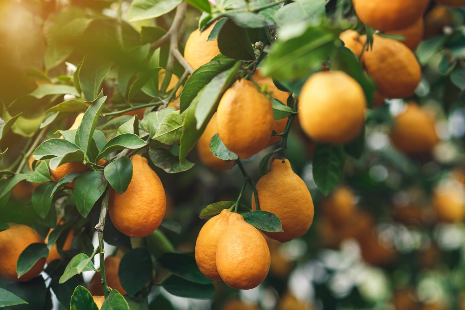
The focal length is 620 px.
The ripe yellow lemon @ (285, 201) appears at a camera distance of 718 mm.
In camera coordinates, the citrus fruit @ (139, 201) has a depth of 705 mm.
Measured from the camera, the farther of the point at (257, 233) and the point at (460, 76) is the point at (460, 76).
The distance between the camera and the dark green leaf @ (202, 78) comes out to 667 mm.
